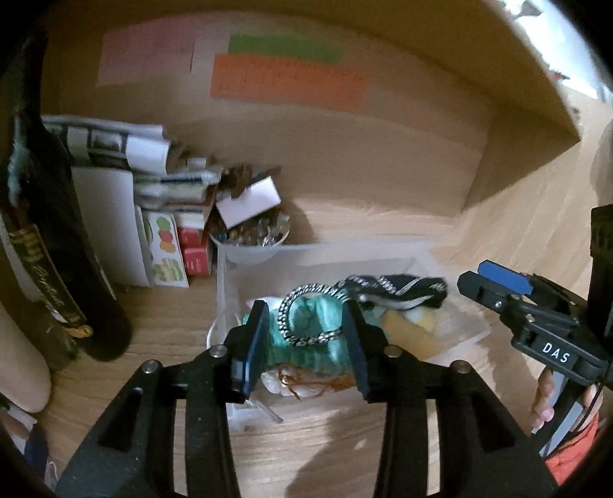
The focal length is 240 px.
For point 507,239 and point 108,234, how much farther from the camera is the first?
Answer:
159 mm
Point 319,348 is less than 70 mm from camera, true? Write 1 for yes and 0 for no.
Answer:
0
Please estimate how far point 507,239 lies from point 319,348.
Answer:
431 mm
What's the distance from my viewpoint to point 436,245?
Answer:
448 mm
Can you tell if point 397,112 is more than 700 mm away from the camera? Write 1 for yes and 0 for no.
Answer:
0
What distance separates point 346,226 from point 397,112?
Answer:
214 mm
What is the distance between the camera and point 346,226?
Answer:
407 mm
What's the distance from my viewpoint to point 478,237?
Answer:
407 mm
